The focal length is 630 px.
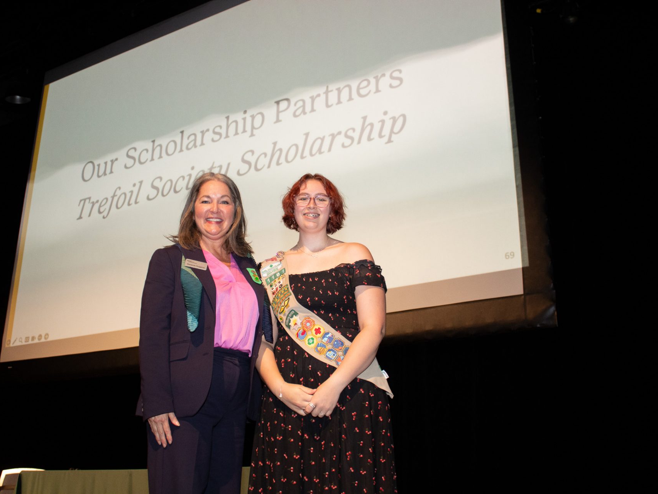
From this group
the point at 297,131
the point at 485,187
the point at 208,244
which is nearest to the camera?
the point at 208,244

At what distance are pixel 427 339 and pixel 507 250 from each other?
48cm

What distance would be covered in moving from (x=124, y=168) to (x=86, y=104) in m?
0.65

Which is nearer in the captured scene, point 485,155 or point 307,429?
point 307,429

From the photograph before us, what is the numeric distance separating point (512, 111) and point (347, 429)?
4.75ft

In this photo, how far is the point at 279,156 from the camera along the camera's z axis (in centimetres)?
307

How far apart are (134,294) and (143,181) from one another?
2.10 ft

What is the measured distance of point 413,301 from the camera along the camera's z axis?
2.59 metres

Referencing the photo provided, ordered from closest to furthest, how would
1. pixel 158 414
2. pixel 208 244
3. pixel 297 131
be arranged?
pixel 158 414 < pixel 208 244 < pixel 297 131

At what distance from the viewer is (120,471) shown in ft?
8.94

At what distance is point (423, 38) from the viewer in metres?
2.80

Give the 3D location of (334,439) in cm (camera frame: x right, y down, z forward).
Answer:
(2, 55, 180)

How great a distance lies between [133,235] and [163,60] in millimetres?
1070

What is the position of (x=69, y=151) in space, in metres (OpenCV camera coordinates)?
(-1.60, -0.58, 3.86)

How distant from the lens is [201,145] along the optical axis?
3.35 metres

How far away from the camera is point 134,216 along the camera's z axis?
11.3 ft

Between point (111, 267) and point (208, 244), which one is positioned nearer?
point (208, 244)

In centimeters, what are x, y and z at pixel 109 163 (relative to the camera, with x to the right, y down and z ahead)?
(-128, -49, 367)

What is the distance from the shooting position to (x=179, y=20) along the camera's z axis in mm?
3708

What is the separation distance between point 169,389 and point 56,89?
120 inches

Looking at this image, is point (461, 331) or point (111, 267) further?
point (111, 267)

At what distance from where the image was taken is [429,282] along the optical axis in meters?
2.56

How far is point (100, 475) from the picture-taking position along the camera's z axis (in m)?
2.76
